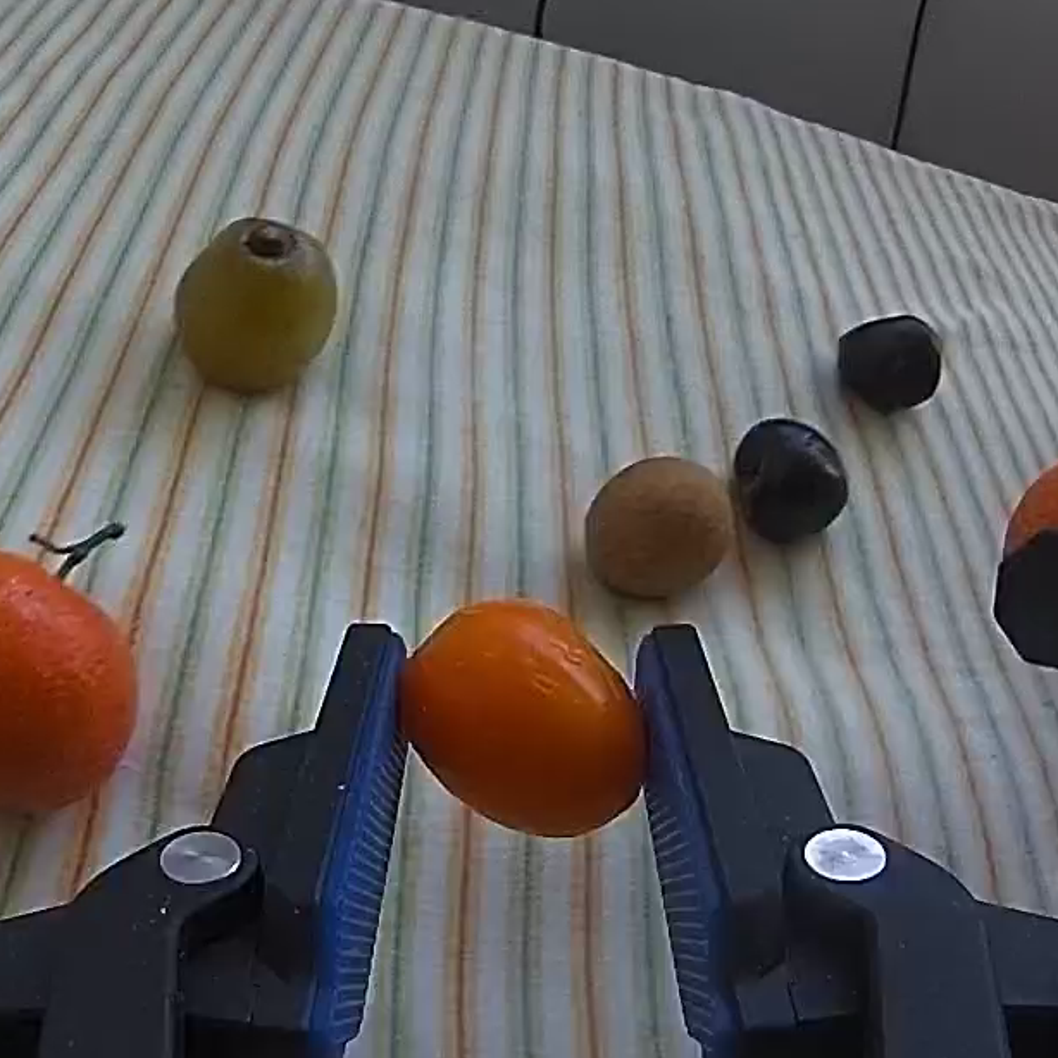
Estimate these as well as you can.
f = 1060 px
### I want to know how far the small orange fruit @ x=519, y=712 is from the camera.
10.7 cm

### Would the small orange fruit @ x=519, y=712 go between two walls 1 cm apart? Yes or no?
No

